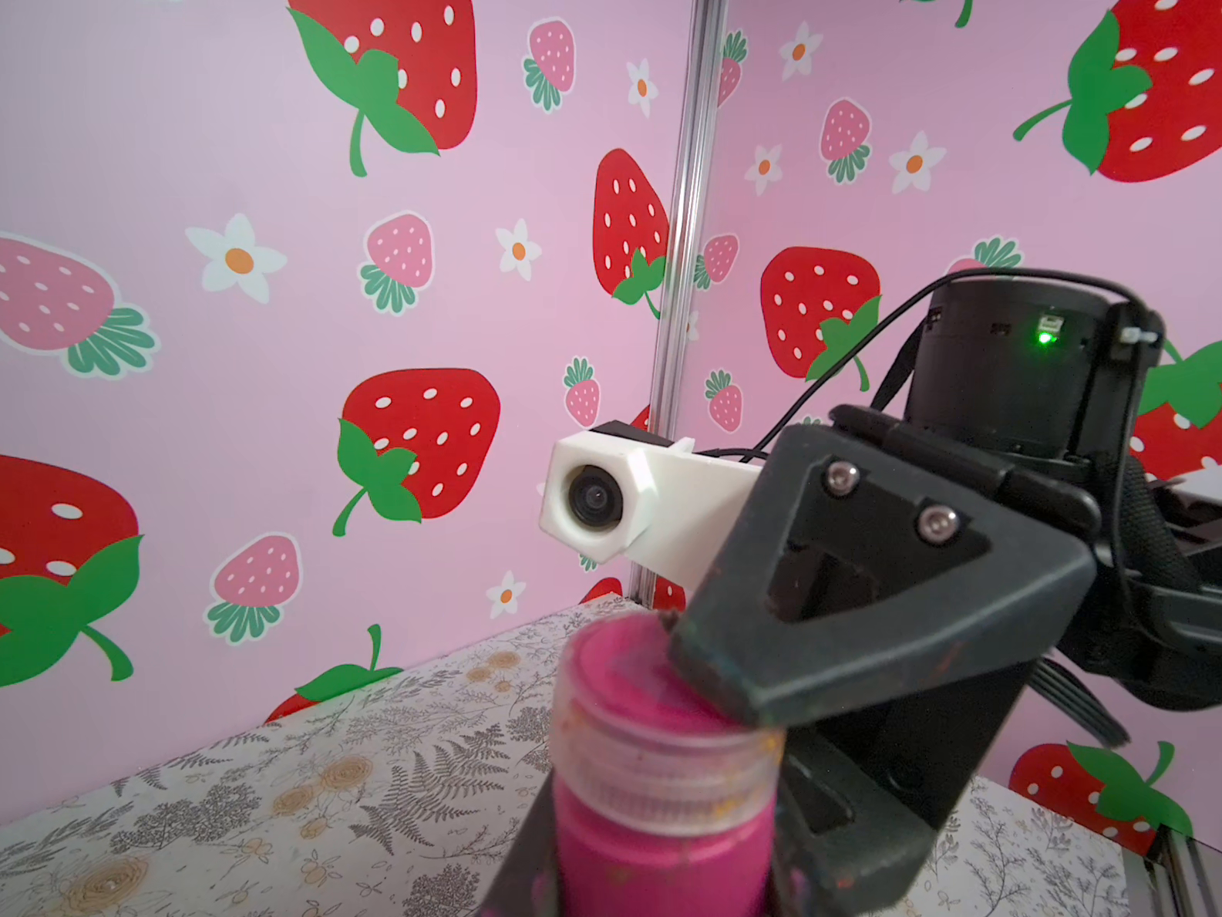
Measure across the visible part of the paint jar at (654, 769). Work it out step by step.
True span ≈ 3.1 cm
Endpoints: (554, 769), (778, 769)
Span in pixels = 778 - 554 = 224 px
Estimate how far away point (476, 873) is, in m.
0.412
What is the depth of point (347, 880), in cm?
39.1
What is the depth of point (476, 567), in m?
0.696
